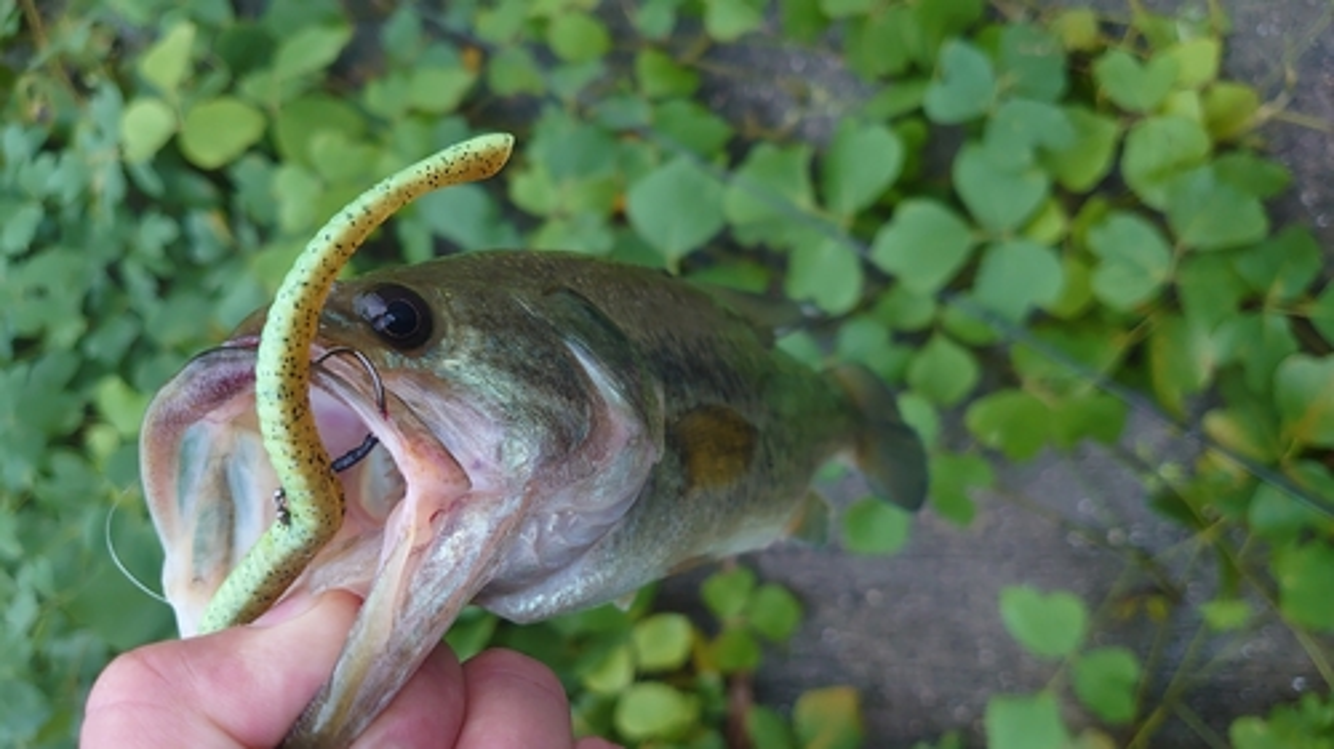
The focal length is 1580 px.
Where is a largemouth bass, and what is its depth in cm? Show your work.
Location: (510, 449)
Endpoints: (153, 502), (889, 395)
Size in pixels = √((889 - 153)² + (502 - 395)²) = 744 px
True size ≈ 13.0 cm
Distance from the camera = focal length · true size / size in pixels = 1580 · 13.0 / 744 = 27.6 cm
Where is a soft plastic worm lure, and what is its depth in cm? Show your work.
Location: (292, 385)
Endpoints: (217, 630), (420, 161)
Size in pixels = √((420 - 217)² + (630 - 161)²) = 511 px
True size ≈ 7.5 cm
Distance from the camera = focal length · true size / size in pixels = 1580 · 7.5 / 511 = 23.2 cm
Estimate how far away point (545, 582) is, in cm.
28.8
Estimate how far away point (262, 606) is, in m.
0.266
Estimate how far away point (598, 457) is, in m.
0.278
